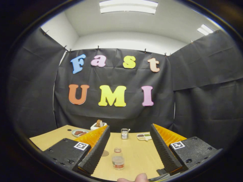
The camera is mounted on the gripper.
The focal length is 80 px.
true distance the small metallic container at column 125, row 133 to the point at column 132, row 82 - 74.9cm
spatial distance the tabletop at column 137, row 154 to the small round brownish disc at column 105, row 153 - 24.1cm
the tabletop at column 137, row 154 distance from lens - 42.9cm
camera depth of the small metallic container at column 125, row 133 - 74.7cm
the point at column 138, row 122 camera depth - 97.1cm
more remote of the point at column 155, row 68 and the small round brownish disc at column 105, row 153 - the point at column 155, row 68
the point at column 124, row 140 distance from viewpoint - 67.3cm
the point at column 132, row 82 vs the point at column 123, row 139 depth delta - 45.3cm
